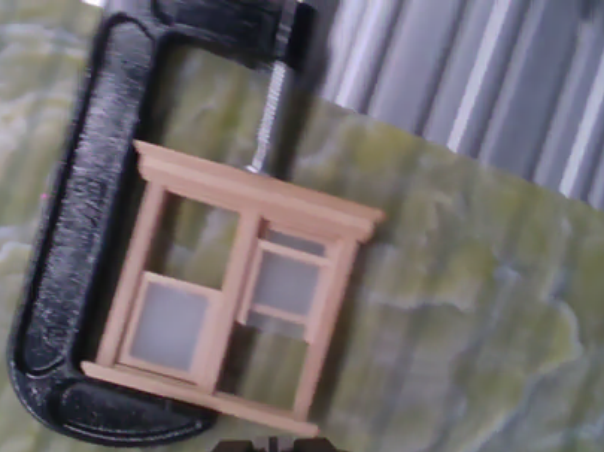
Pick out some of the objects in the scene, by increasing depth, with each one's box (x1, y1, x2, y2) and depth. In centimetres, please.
1. black metal c-clamp: [6, 0, 313, 446]; 42.4 cm
2. wooden miniature window: [82, 142, 383, 436]; 43.6 cm

